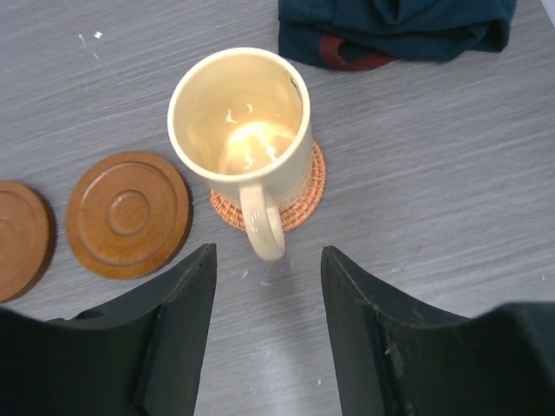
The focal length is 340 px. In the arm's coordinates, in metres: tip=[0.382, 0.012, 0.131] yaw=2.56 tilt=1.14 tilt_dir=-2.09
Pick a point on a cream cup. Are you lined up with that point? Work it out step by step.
Cream cup: at (240, 117)
Going straight down, the gripper lands at: (289, 275)
Offset right in the picture ~ -0.027 m
Offset up in the picture ~ 0.102 m
Picture right, in the arm's axes = (cos(yaw), sin(yaw)) = (cos(2.56), sin(2.56)) = (-0.836, 0.549)
Picture up, in the arm's axes = (-sin(yaw), cos(yaw)) = (-0.549, -0.836)
Move = offset right * picture right + offset up * picture up = -0.027 * (-0.836, 0.549) + 0.102 * (-0.549, -0.836) = (-0.033, -0.100) m
Goal = tip + move = (0.382, 0.012) + (-0.033, -0.100) = (0.349, -0.088) m
Length of the move = sqrt((-0.033)**2 + (-0.100)**2) = 0.105 m
Lined up (within 0.02 m)? 0.105 >= 0.02, so no
